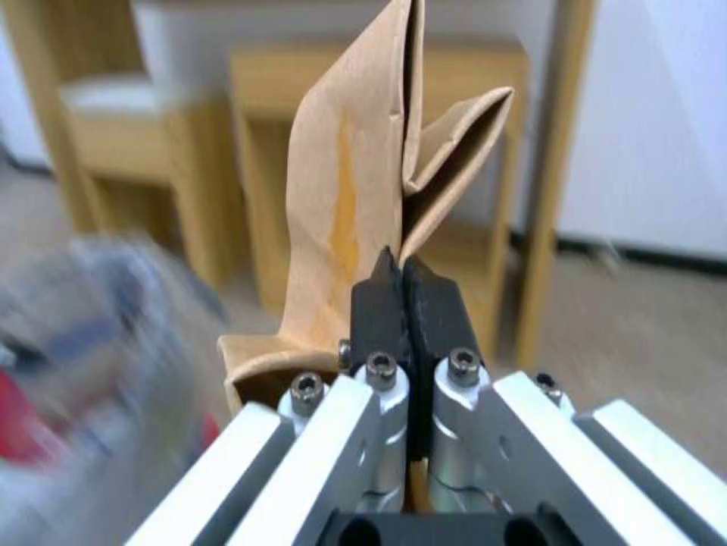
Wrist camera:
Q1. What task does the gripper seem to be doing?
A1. It seems to be picking up a stained brown paper bag, perhaps to throw it away.

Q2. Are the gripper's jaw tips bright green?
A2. No, the jaw tips are black.

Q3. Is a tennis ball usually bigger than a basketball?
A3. No, a tennis ball is much smaller than a basketball.

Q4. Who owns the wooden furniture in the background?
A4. Can't tell from the photo.

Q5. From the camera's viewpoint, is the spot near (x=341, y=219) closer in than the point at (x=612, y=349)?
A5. yep

